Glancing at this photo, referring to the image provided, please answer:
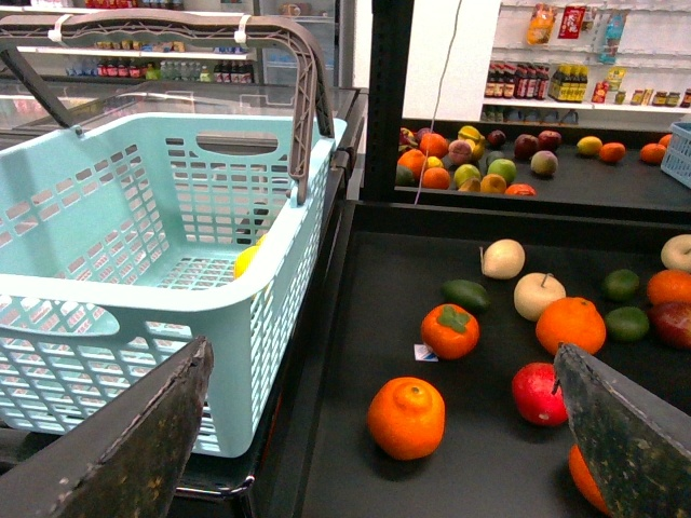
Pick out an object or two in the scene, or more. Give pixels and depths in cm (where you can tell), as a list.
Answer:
- light teal basket (163,292)
- bumpy orange (407,417): 48.1 cm
- small yellow fruit (246,260)

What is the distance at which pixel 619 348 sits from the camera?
2.295ft

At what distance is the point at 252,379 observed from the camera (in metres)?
0.298

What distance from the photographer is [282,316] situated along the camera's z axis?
15.02 inches

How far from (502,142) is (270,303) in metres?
1.496

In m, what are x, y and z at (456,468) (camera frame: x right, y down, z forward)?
(0.132, 0.244, 0.509)

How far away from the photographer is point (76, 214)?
0.432m

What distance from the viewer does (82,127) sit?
0.454 meters

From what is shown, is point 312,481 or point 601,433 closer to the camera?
point 601,433

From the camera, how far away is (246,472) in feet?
1.123

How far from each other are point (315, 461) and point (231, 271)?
10.16 inches

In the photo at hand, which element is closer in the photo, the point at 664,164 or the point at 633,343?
the point at 633,343

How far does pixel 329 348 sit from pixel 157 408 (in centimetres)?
55.1

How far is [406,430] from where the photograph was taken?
479 mm

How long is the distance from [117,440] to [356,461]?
0.497 meters

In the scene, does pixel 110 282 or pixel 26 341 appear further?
pixel 110 282

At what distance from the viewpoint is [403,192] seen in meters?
1.062

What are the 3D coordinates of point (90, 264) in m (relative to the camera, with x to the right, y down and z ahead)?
(-0.267, 0.001, 0.447)
